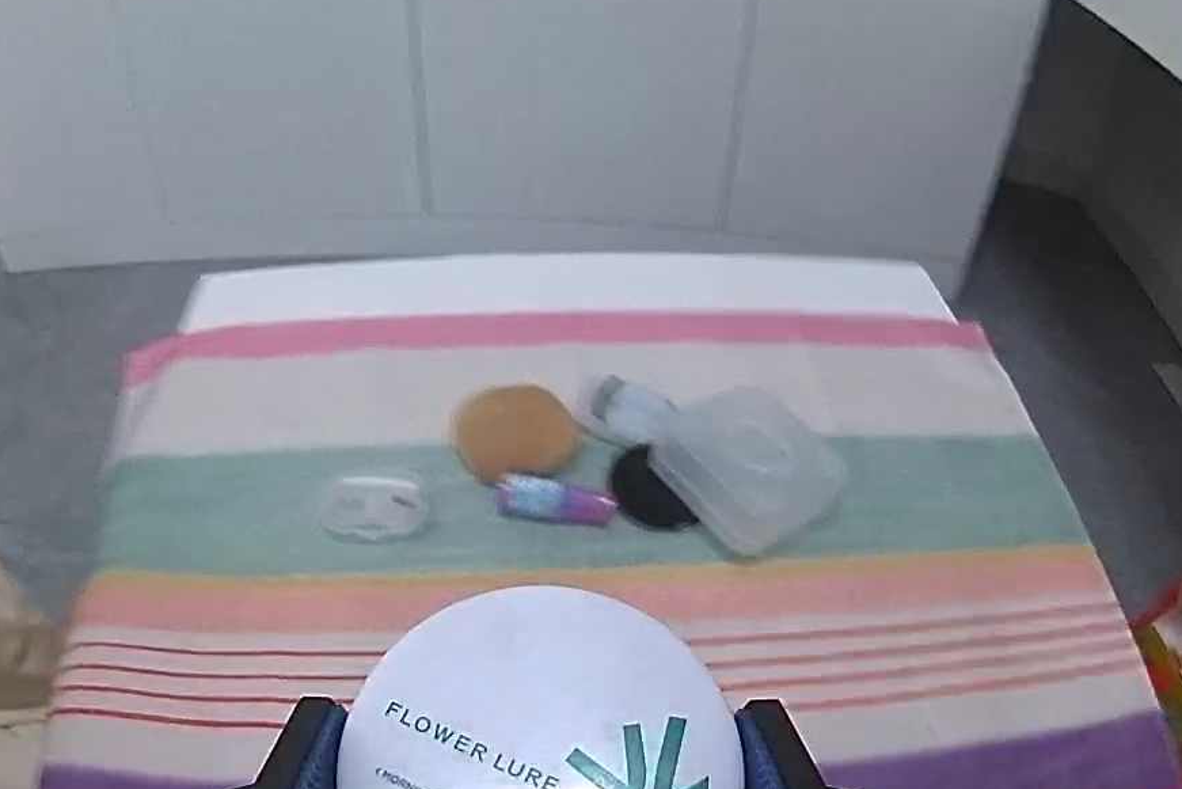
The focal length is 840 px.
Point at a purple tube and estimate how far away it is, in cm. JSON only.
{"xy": [553, 501], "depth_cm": 40.4}
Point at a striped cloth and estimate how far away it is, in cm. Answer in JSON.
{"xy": [919, 662], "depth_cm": 35.5}
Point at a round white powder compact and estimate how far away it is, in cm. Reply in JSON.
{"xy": [536, 785], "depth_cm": 9.7}
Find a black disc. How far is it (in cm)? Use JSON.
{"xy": [643, 485], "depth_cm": 41.9}
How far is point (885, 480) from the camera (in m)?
0.424
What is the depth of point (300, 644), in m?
0.366
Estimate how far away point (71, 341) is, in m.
1.222
